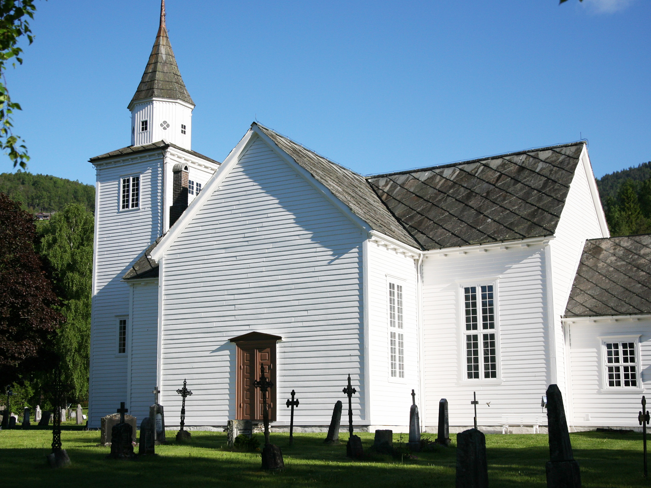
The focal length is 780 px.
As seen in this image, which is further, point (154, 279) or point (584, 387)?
point (154, 279)

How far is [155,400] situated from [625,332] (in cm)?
1606

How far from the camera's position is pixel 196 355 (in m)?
27.3

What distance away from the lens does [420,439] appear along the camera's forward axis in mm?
19681

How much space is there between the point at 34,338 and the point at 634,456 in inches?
951

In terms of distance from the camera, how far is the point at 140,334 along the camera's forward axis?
3193cm

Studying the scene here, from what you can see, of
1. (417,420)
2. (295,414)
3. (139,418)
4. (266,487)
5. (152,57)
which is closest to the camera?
(266,487)

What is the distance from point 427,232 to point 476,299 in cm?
329

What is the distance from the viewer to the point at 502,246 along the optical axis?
1070 inches

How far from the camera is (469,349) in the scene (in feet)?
89.9

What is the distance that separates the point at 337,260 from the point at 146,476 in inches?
519

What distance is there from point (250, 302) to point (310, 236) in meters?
3.14

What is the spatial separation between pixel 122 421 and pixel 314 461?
4879 mm

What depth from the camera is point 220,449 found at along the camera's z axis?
18590 mm

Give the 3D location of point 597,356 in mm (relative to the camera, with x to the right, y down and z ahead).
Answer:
(9211, 3828, 27018)

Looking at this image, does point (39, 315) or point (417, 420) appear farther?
point (39, 315)

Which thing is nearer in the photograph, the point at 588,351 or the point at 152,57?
the point at 588,351

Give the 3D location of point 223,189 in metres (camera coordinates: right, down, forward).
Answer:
(-3.69, -1.98, 28.01)

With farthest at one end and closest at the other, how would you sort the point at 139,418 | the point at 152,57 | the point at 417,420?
the point at 152,57 > the point at 139,418 > the point at 417,420

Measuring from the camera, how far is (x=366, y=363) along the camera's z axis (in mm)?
24419

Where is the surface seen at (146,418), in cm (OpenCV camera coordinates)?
(-391, 383, 1682)

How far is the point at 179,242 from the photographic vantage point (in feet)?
93.2

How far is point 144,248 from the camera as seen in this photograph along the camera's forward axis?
3483 cm
